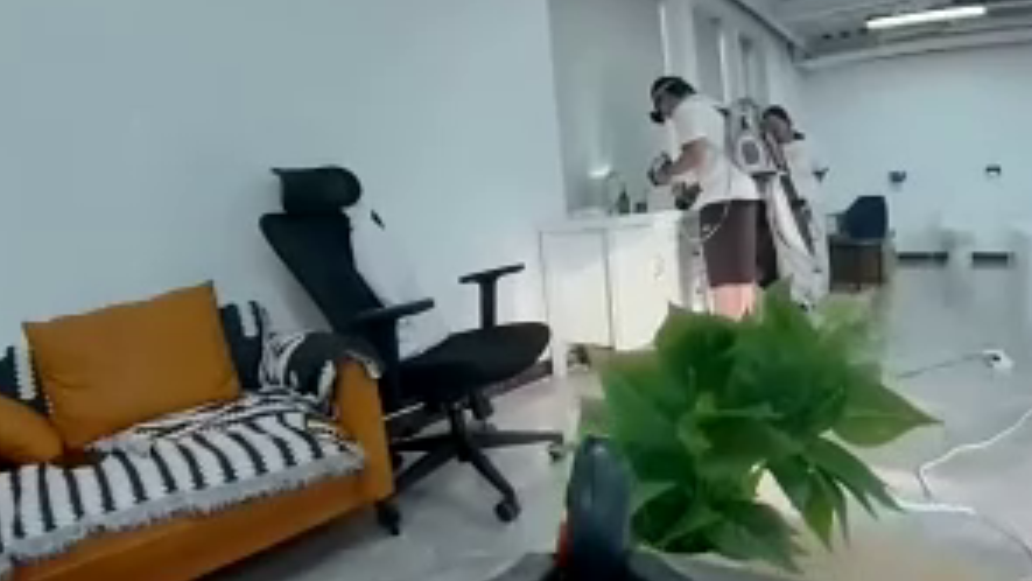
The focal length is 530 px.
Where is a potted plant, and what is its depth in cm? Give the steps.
Location: (725, 407)
Edge pixels: (677, 308), (822, 544)
Apparent size = √((822 − 677)² + (544 − 308)²) = 277 px
Real size ≈ 16.6 cm
Depth = focal length × real size / apparent size = 530 × 16.6 / 277 = 31.8 cm
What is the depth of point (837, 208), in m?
5.159
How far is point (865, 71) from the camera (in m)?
4.755
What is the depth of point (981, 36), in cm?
405.8
